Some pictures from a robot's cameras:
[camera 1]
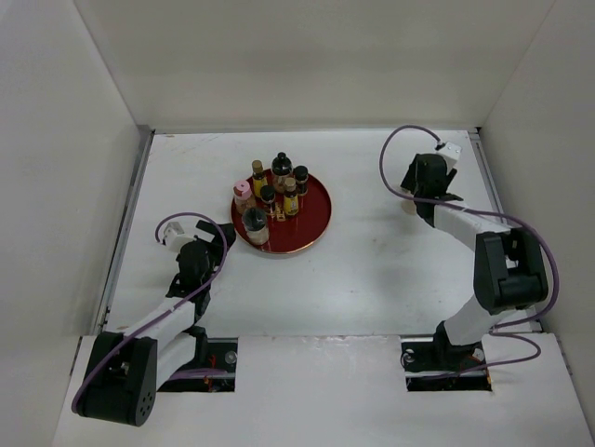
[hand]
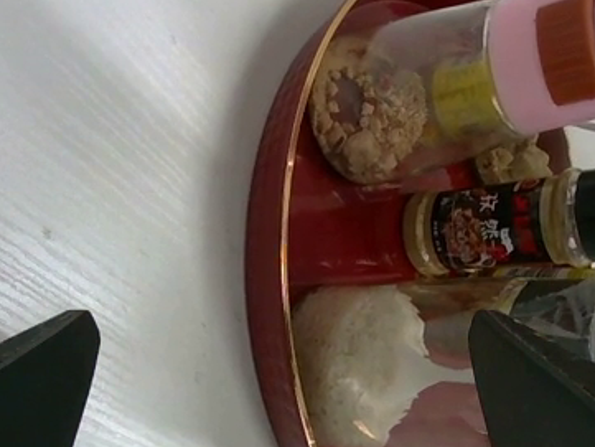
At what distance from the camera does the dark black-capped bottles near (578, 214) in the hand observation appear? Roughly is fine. 10 inches
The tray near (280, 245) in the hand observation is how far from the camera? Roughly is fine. 8 inches
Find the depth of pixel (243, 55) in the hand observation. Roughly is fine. 9 inches
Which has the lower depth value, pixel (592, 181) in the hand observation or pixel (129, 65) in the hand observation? Pixel (129, 65) in the hand observation
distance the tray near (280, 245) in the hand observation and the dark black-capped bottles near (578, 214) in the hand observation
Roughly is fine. 5 inches
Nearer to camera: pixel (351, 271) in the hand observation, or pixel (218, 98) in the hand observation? Pixel (218, 98) in the hand observation
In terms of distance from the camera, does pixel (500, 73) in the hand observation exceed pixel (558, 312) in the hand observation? Yep
